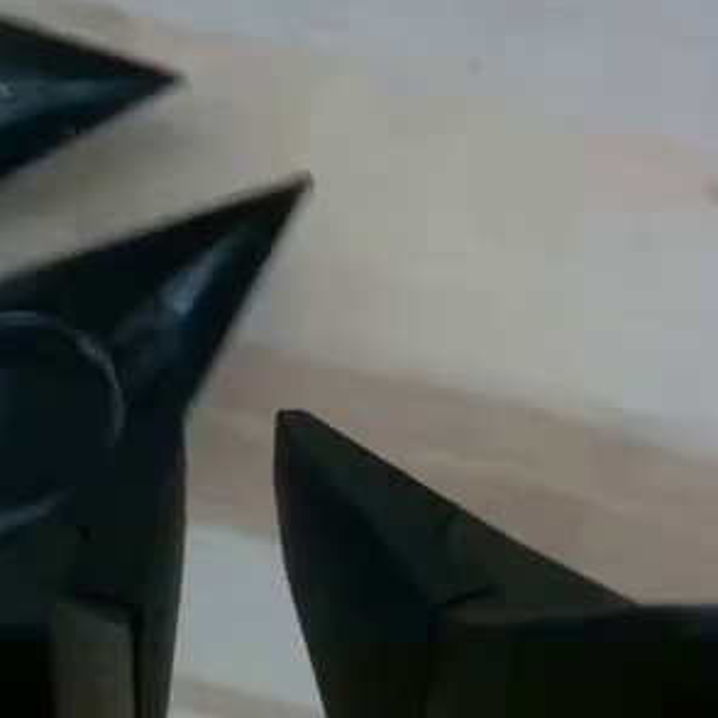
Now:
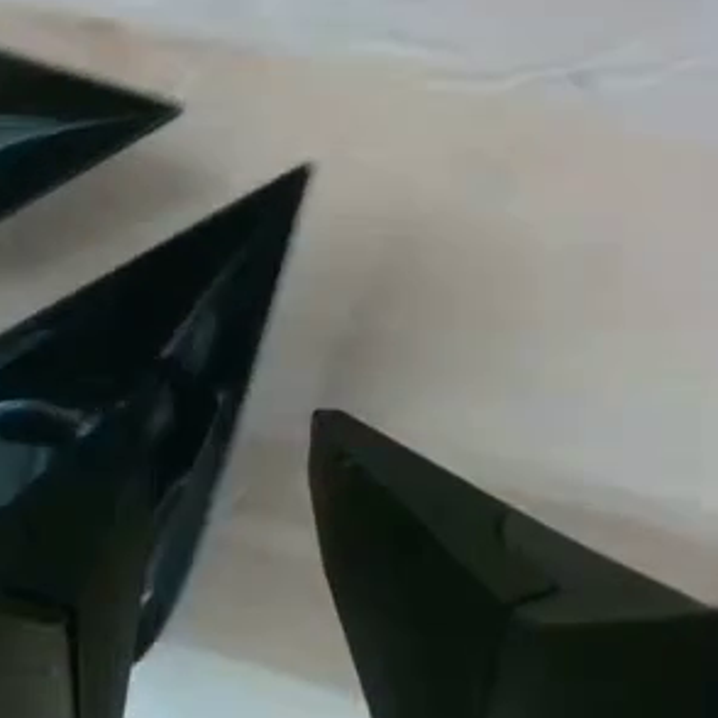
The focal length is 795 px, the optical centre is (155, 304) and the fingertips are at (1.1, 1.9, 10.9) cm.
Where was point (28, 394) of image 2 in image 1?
[39, 310]
